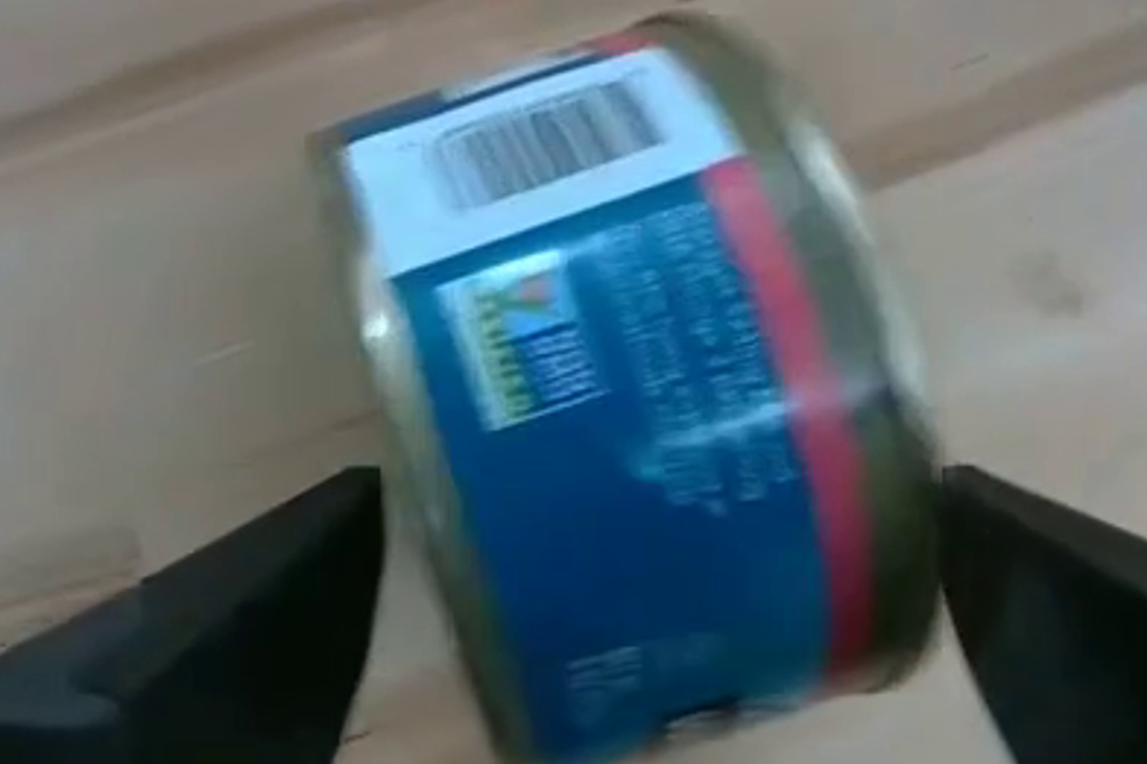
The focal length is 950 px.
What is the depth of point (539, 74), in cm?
9.6
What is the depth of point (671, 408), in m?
0.081
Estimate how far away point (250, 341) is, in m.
0.148
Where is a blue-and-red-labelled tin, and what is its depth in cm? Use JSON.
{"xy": [636, 332], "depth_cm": 8.1}
